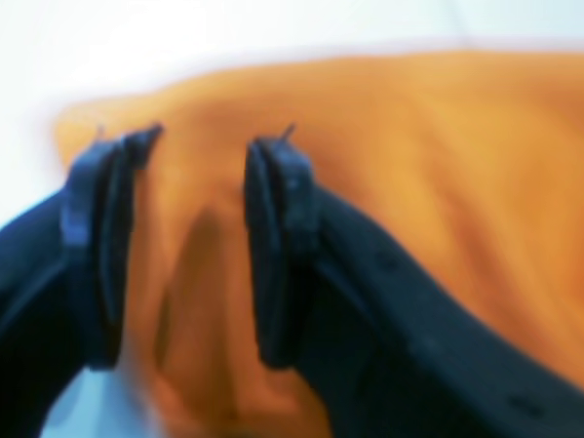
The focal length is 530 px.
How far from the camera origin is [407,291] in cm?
7.3

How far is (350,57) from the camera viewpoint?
0.137m

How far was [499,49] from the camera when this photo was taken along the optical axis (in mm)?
144

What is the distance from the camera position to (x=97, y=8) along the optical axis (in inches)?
5.25

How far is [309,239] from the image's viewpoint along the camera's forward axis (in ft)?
0.268

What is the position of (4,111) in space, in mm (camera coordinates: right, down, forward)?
(-78, -29, 133)

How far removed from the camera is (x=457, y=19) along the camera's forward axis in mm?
143

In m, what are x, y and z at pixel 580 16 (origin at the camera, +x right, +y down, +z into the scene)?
(0.070, -0.051, 0.146)

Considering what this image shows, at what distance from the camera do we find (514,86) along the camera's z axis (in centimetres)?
14.3

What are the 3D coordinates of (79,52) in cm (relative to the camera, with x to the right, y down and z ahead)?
(-5.7, -4.5, 13.4)

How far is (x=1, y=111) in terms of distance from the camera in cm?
13.3

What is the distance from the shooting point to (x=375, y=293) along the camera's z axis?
0.239ft
